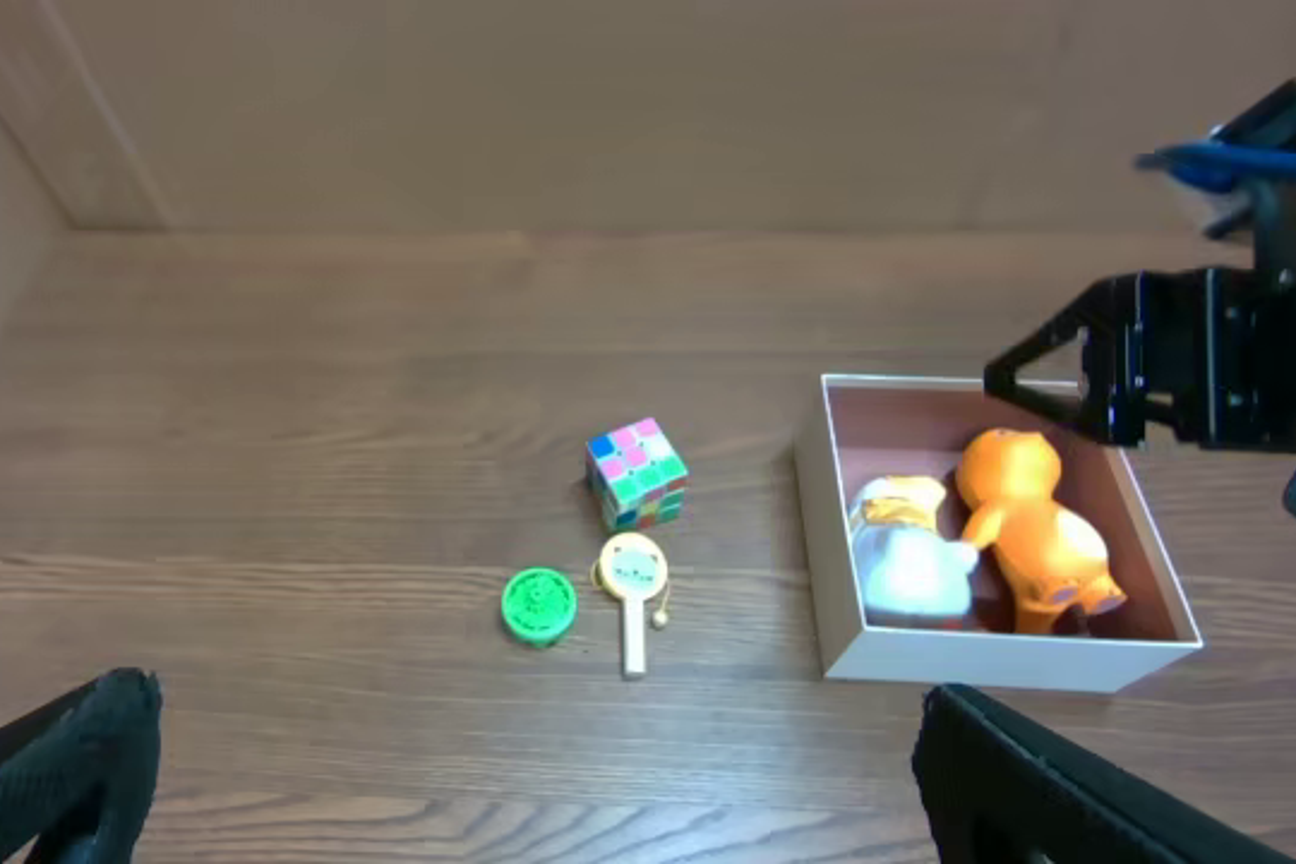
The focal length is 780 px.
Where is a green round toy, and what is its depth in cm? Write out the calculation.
Location: (536, 596)
Opposite edges: (540, 570), (540, 646)
Size in pixels = 646 − 570 = 76 px
Physical size ≈ 5.3 cm
Distance = focal length × physical size / size in pixels = 780 × 5.3 / 76 = 54.4 cm
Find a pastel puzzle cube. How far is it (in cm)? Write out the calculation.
Location: (639, 476)
Opposite edges: (620, 428), (655, 522)
Size in pixels = √((655 − 620)² + (522 − 428)²) = 100 px
Physical size ≈ 7.5 cm
Distance = focal length × physical size / size in pixels = 780 × 7.5 / 100 = 58.5 cm
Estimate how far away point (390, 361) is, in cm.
69.7
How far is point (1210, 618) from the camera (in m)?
0.539
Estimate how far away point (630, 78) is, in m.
0.652
